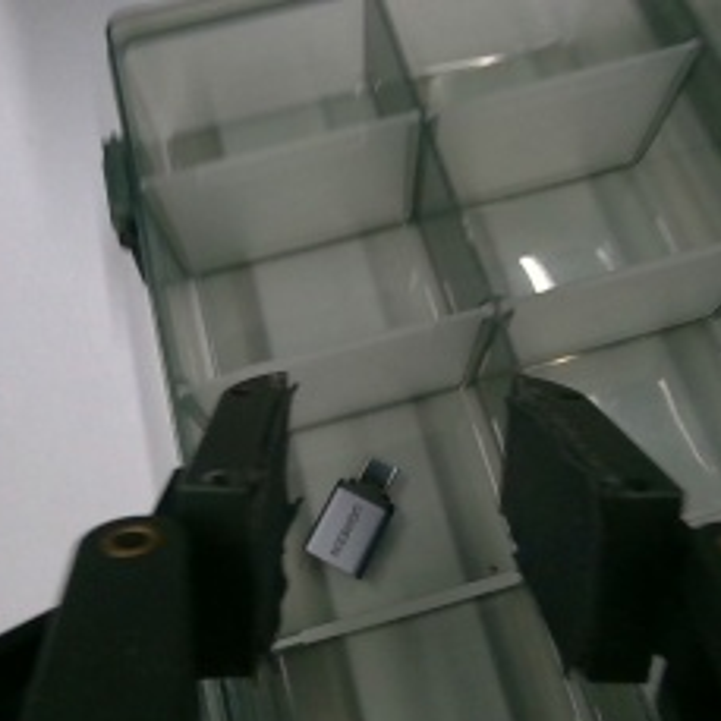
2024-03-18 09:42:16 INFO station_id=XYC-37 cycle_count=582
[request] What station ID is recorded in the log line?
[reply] The recorded station ID is XYC-37.
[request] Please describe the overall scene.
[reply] A clear plastic container with several divided compartments rests on a white surface. One compartment holds a small item with a metal connector, while the others in view appear empty. Two dark gripper jaws extend into the view from the lower left and lower right.
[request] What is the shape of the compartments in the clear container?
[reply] Roughly rectangular.
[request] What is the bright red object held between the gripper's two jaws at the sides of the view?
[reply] No red object is there; the small object is silver and black.
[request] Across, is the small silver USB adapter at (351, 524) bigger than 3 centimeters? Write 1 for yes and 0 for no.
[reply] 0
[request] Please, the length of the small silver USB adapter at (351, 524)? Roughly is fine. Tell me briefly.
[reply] The overall length of the small silver USB adapter at (351, 524) works out to 3 centimeters.
